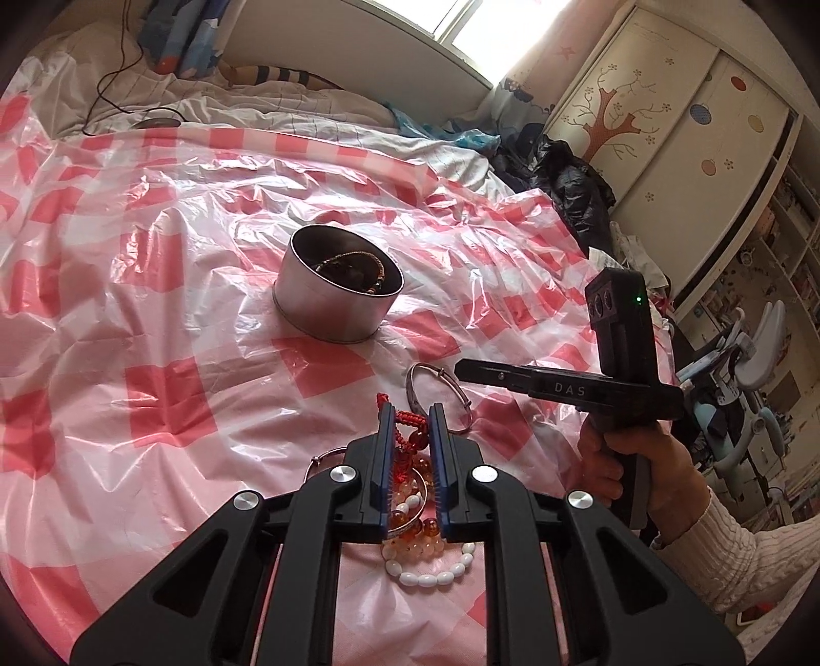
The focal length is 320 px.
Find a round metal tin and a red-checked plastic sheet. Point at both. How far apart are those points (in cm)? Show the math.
Round metal tin: pixel (336, 295), depth: about 21.1 cm
Red-checked plastic sheet: pixel (154, 308), depth: about 15.8 cm
Gap in the image plane: about 11.8 cm
Depth gap = 21.1 - 15.8 = 5.3 cm
Total distance = sqrt(gap in the image plane^2 + depth gap^2) = sqrt(11.8^2 + 5.3^2) = 12.9 cm
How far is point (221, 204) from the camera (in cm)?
26.5
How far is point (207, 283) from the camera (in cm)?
19.9
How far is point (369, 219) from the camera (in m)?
0.422
